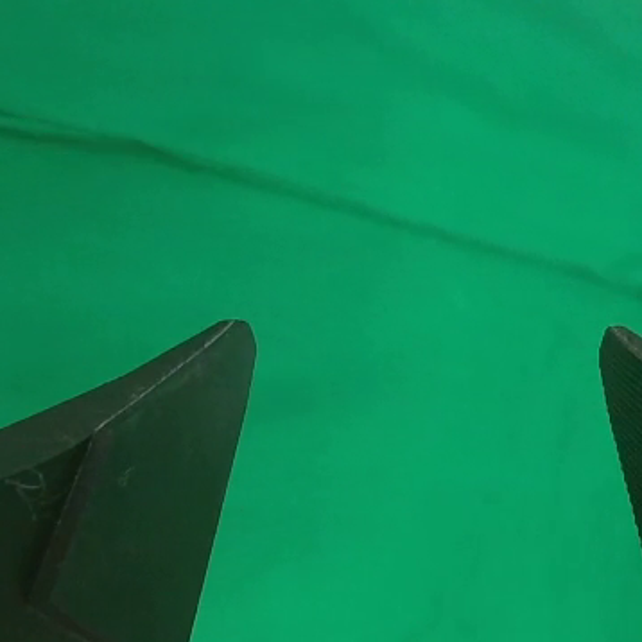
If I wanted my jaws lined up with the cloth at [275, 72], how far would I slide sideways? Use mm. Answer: 46 to the left
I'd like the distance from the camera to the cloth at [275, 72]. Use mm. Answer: 218
